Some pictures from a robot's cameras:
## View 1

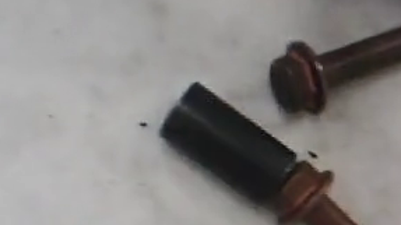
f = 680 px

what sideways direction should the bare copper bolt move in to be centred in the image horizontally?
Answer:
Left.
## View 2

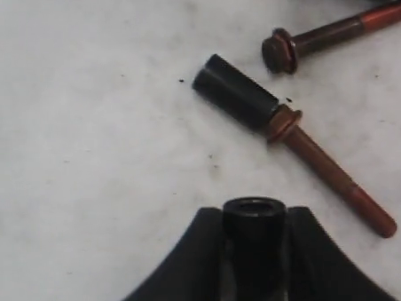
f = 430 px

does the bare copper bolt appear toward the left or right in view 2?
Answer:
Right.
